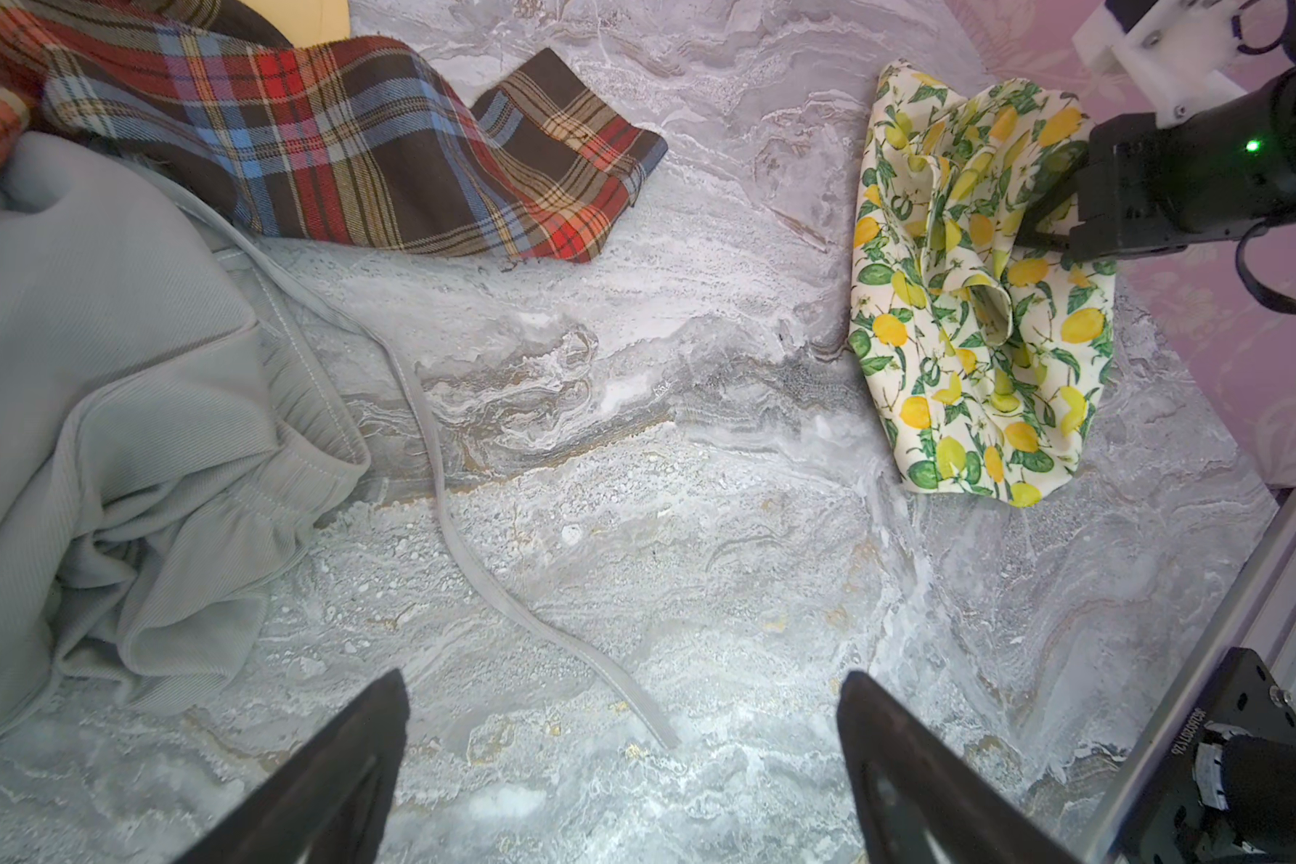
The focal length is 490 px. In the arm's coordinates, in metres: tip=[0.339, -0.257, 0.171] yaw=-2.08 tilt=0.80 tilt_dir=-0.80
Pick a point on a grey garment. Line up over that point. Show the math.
Grey garment: at (146, 441)
Spot straight below the gripper: (527, 629)
Offset right in the picture ≈ -0.141 m
Offset up in the picture ≈ 0.066 m
Picture right, in the arm's axes = (cos(yaw), sin(yaw)) = (cos(-2.08), sin(-2.08)) = (-0.487, -0.873)
Picture up, in the arm's axes = (-sin(yaw), cos(yaw)) = (0.873, -0.487)
Move = offset right × picture right + offset up × picture up = -0.141 × (-0.487, -0.873) + 0.066 × (0.873, -0.487) = (0.126, 0.091) m
Target = tip + move = (0.339, -0.257) + (0.126, 0.091) = (0.465, -0.166) m
Length of the move = √(0.126² + 0.091²) = 0.155 m
Already lined up (within 0.02 m)? 0.155 ≥ 0.02, so no
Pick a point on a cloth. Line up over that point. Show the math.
Cloth: at (979, 317)
Spot straight below the gripper: (527, 629)
Offset right in the picture ≈ 0.313 m
Offset up in the picture ≈ 0.190 m
Picture right, in the arm's axes = (cos(yaw), sin(yaw)) = (cos(-2.08), sin(-2.08)) = (-0.487, -0.873)
Picture up, in the arm's axes = (-sin(yaw), cos(yaw)) = (0.873, -0.487)
Move = offset right × picture right + offset up × picture up = 0.313 × (-0.487, -0.873) + 0.190 × (0.873, -0.487) = (0.013, -0.366) m
Target = tip + move = (0.339, -0.257) + (0.013, -0.366) = (0.352, -0.623) m
Length of the move = √(0.013² + (-0.366)²) = 0.366 m
Already lined up (within 0.02 m)? 0.366 ≥ 0.02, so no
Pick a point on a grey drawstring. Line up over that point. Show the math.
Grey drawstring: at (311, 303)
Spot straight below the gripper: (527, 629)
Offset right in the picture ≈ -0.114 m
Offset up in the picture ≈ 0.145 m
Picture right, in the arm's axes = (cos(yaw), sin(yaw)) = (cos(-2.08), sin(-2.08)) = (-0.487, -0.873)
Picture up, in the arm's axes = (-sin(yaw), cos(yaw)) = (0.873, -0.487)
Move = offset right × picture right + offset up × picture up = -0.114 × (-0.487, -0.873) + 0.145 × (0.873, -0.487) = (0.182, 0.029) m
Target = tip + move = (0.339, -0.257) + (0.182, 0.029) = (0.521, -0.228) m
Length of the move = √(0.182² + 0.029²) = 0.184 m
Already lined up (within 0.02 m)? 0.184 ≥ 0.02, so no
